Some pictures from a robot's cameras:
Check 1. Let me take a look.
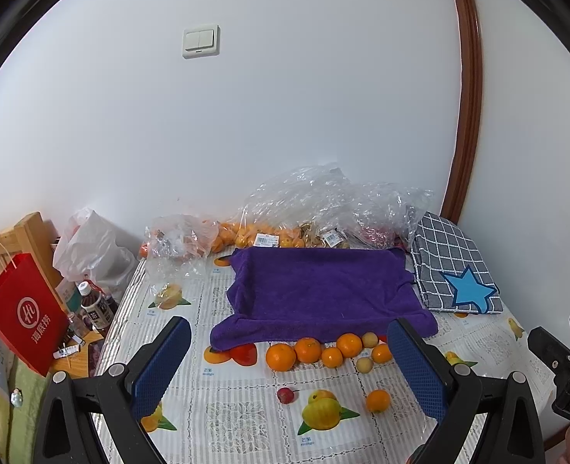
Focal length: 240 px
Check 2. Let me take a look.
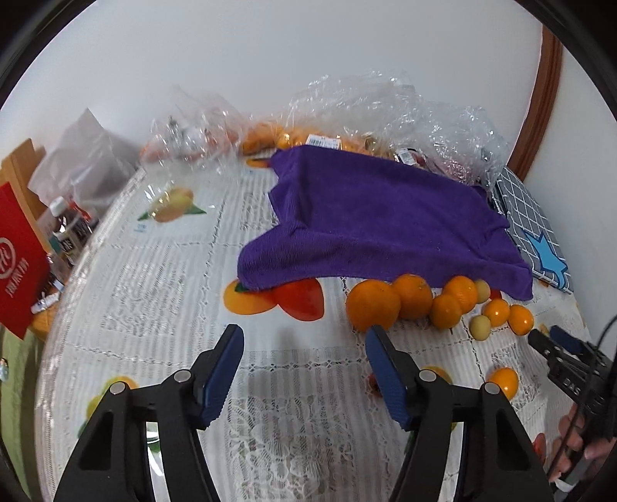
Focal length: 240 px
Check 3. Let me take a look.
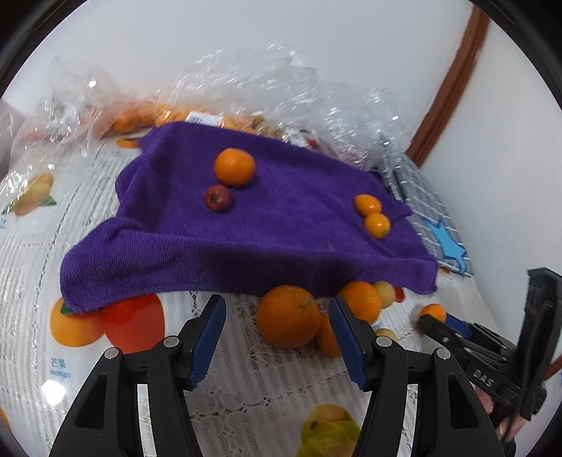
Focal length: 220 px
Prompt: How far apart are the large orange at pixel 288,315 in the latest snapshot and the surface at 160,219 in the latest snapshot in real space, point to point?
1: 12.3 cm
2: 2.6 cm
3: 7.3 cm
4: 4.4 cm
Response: 1

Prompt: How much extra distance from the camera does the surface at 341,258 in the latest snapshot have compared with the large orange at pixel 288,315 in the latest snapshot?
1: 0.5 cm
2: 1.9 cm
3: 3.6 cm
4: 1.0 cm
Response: 3

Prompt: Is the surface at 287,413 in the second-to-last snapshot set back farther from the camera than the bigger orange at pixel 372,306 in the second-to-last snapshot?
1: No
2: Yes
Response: 1

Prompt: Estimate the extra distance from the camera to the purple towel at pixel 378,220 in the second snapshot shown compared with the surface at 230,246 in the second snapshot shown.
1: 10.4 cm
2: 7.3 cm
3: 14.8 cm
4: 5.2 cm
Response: 4

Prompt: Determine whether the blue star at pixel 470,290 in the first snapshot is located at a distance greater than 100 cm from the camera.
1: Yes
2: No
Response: 2

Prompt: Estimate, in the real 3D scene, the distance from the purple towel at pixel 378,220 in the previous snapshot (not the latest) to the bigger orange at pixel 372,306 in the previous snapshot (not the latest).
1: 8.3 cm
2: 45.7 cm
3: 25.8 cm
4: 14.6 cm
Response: 4

